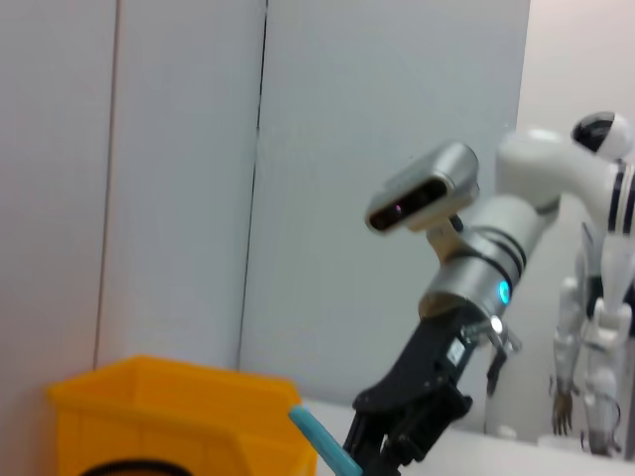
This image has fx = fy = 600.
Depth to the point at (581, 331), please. 208.9 cm
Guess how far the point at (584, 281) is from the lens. 207.2 cm
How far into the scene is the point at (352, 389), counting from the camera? 95.2 cm
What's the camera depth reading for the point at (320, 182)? 94.5 cm
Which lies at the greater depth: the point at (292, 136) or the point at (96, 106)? the point at (292, 136)
